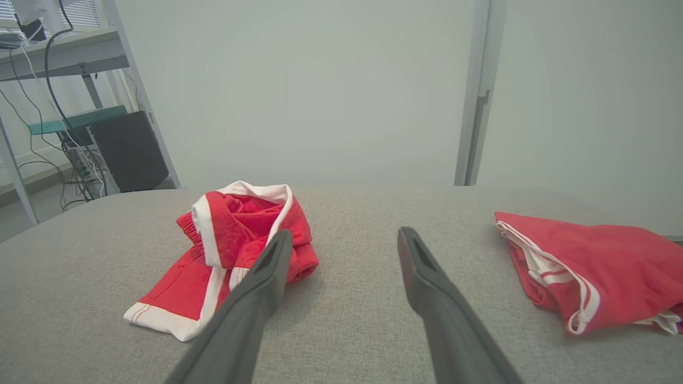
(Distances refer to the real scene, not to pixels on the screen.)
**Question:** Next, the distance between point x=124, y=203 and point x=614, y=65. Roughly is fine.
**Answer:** Best guess: 115 cm.

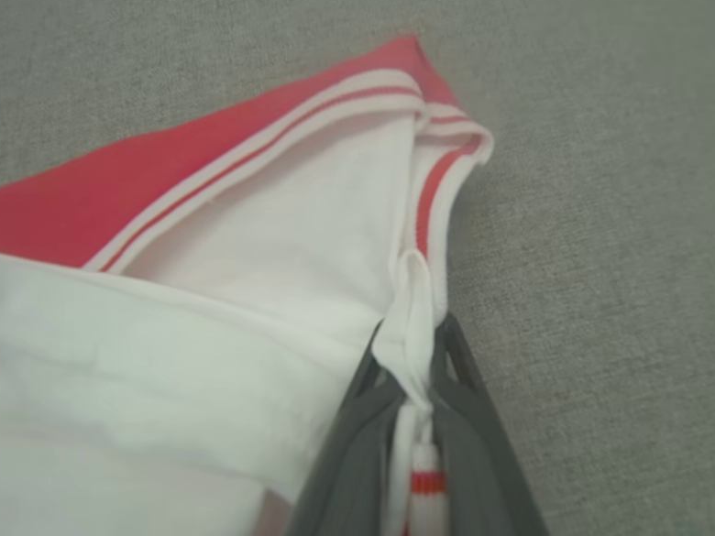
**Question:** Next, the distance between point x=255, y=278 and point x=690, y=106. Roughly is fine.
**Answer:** Best guess: 13 cm.

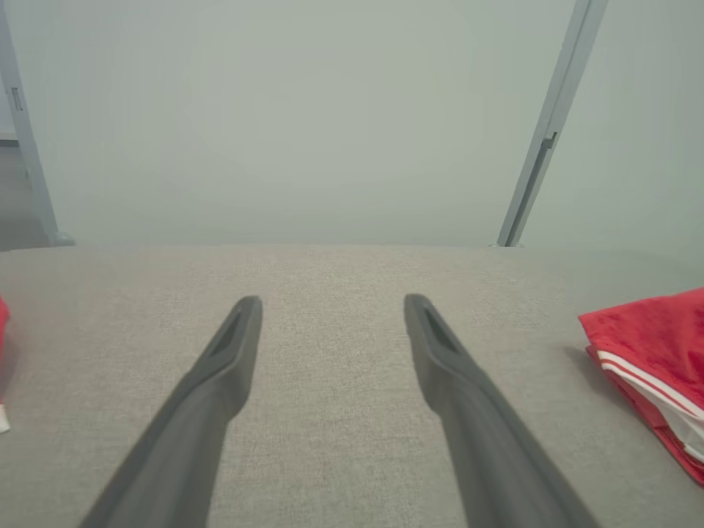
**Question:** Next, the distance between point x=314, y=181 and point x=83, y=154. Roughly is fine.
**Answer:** Best guess: 43 cm.

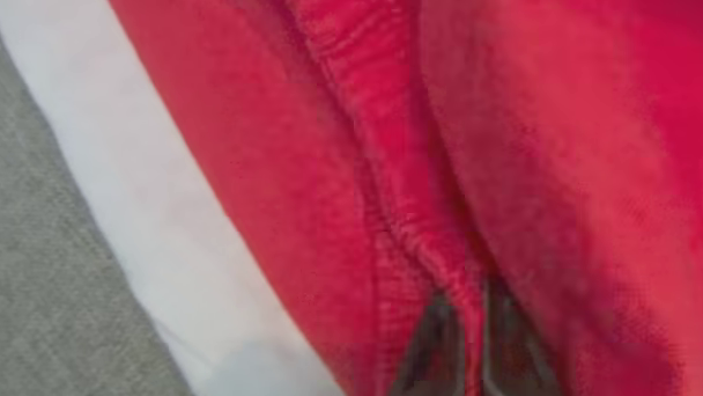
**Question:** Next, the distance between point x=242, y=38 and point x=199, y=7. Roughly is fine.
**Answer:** Best guess: 1 cm.

